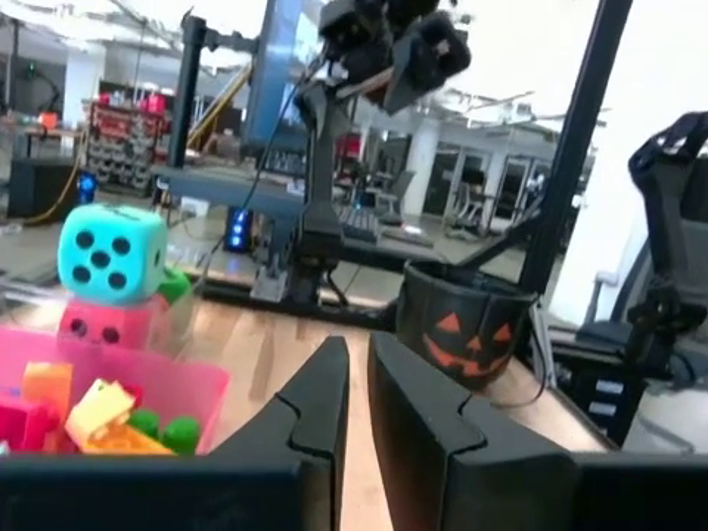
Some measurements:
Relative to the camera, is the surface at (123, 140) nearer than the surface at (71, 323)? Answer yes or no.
No.
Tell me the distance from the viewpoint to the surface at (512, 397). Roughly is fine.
639 mm.
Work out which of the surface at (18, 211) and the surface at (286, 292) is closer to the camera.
The surface at (286, 292).
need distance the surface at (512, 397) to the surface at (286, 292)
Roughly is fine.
377 mm.
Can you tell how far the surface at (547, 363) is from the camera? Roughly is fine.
728 mm.
